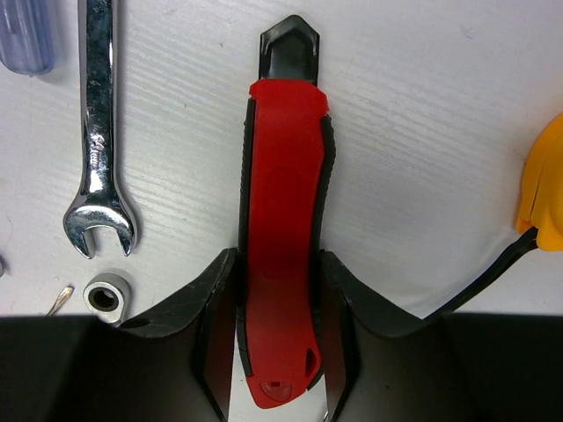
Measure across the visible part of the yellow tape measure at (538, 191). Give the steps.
Actual size ≈ 4.2 cm
Endpoints: (538, 135), (538, 247)
Size in pixels = 247 - 135 = 112 px
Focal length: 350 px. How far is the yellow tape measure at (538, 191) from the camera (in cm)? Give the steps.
Depth = focal length * actual size / size in pixels = 350 * 4.2 / 112 = 13.1 cm
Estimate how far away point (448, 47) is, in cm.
11.7
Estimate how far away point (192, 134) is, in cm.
13.0
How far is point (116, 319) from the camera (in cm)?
15.7
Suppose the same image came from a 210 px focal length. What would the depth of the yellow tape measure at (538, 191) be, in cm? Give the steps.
Depth = focal length * actual size / size in pixels = 210 * 4.2 / 112 = 7.9 cm
